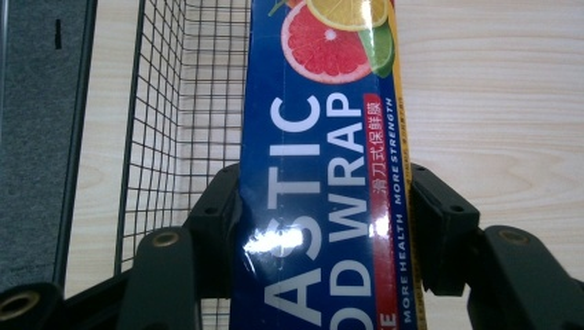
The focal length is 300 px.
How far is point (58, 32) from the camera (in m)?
0.958
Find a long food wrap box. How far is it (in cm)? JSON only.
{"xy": [325, 277], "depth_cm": 7.5}
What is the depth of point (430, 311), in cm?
22.7
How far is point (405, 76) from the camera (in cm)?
25.2
